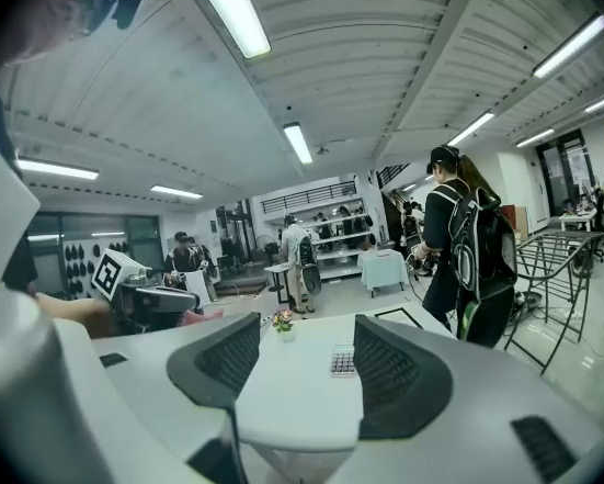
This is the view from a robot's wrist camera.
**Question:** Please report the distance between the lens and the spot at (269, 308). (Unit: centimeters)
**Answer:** 301.1 cm

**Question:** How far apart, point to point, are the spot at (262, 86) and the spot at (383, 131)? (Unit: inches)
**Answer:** 95.8 in

